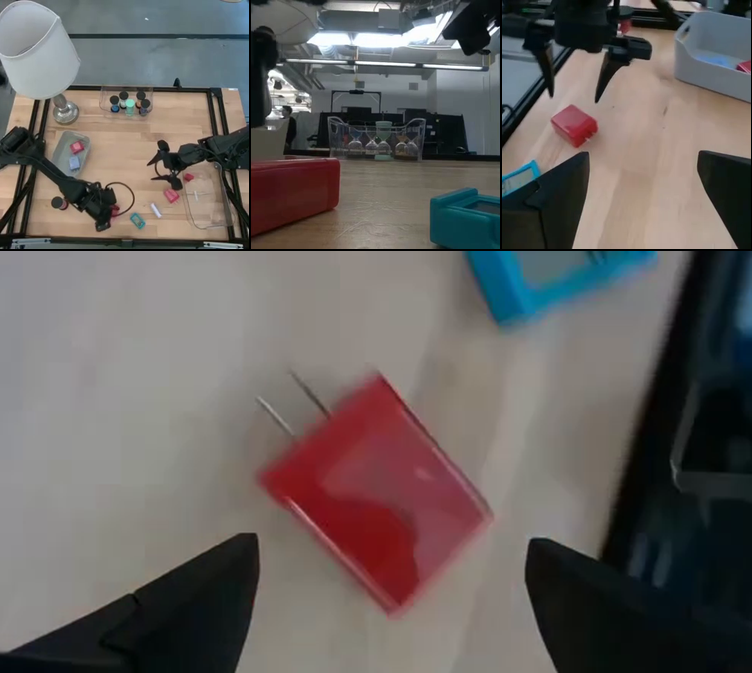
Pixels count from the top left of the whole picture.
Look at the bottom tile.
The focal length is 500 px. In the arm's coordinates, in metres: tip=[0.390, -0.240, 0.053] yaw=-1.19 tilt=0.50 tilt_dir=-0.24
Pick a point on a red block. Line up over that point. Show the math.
Red block: at (376, 491)
Spot straight below the gripper: (352, 544)
Offset right in the image ≈ 0.007 m
Offset up in the image ≈ 0.014 m
Image right, in the arm's axes = (cos(yaw), sin(yaw)) = (cos(-1.19), sin(-1.19)) = (0.372, -0.928)
Image up, in the arm's axes = (-sin(yaw), cos(yaw)) = (0.928, 0.372)
Move = offset right · image right + offset up · image up = 0.007 · (0.372, -0.928) + 0.014 · (0.928, 0.372) = (0.016, -0.001) m
Goal = tip + move = (0.390, -0.240) + (0.016, -0.001) = (0.406, -0.241) m
Distance to move = √(0.016² + (-0.001)²) = 0.016 m
Lined up before moving (within 0.02 m)? 0.016 < 0.02, so yes
